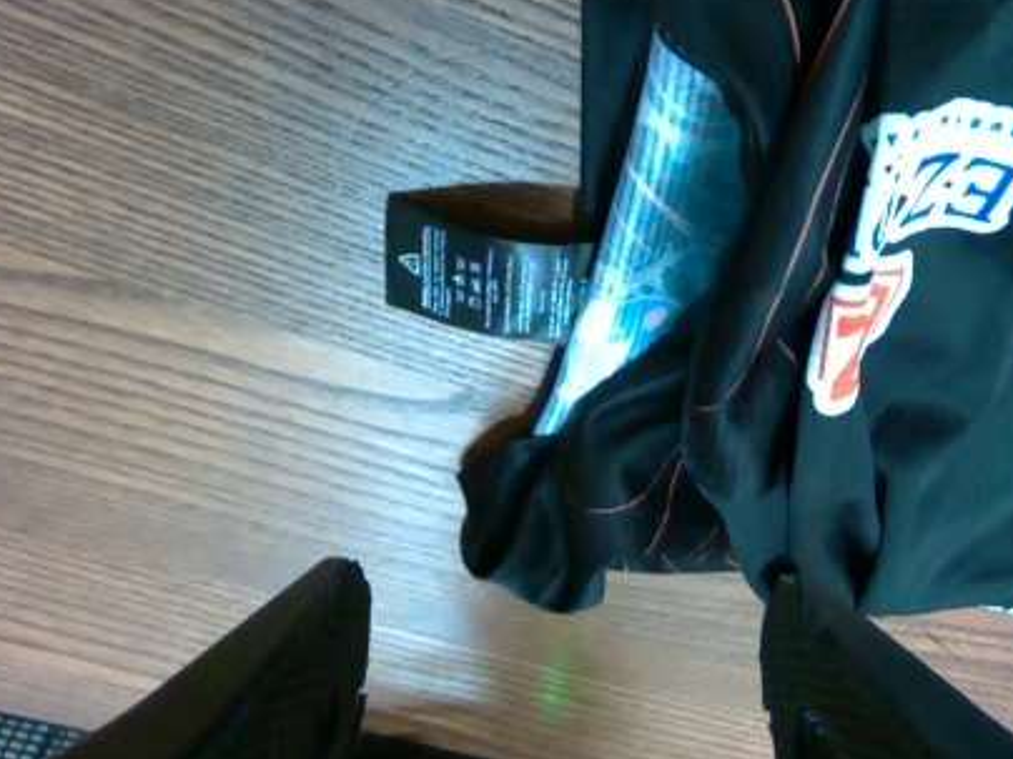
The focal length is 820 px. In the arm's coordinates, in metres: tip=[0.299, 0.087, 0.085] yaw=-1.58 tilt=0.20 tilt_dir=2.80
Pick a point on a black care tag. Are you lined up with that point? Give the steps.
Black care tag: pixel (500, 286)
Going straight down, the gripper lands at: (598, 221)
Offset right in the image ≈ -0.021 m
Offset up in the image ≈ -0.017 m
Image right, in the arm's axes = (cos(yaw), sin(yaw)) = (cos(-1.58), sin(-1.58)) = (-0.009, -1.000)
Image up, in the arm's axes = (-sin(yaw), cos(yaw)) = (1.000, -0.009)
Move = offset right × image right + offset up × image up = -0.021 × (-0.009, -1.000) + (-0.017) × (1.000, -0.009) = (-0.017, 0.021) m
Target = tip + move = (0.299, 0.087) + (-0.017, 0.021) = (0.282, 0.108) m
Length of the move = √((-0.017)² + 0.021²) = 0.027 m
Lined up (within 0.02 m)? 0.027 ≥ 0.02, so no
